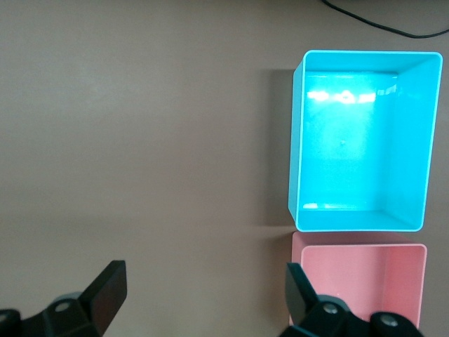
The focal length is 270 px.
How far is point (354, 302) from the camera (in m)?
0.63
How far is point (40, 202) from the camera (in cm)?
58.3
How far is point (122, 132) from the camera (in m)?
0.56
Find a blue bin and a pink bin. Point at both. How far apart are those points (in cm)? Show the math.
Blue bin: at (363, 115), depth ≈ 57.0 cm
Pink bin: at (373, 269), depth ≈ 61.7 cm
Offset in the image plane ≈ 34.8 cm
Depth offset = 61.7 - 57.0 = 4.7 cm
Straight-line distance = √(offset in the image plane² + depth offset²) = √(34.8² + 4.7²) = 35.1 cm
